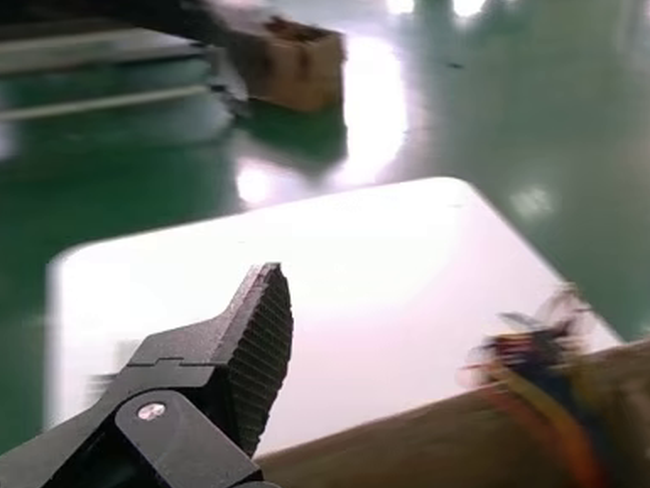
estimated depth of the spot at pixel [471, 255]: 945 mm
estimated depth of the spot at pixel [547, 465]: 399 mm
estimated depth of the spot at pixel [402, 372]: 777 mm
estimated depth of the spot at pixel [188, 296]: 919 mm
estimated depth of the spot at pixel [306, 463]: 366 mm
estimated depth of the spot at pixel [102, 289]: 945 mm
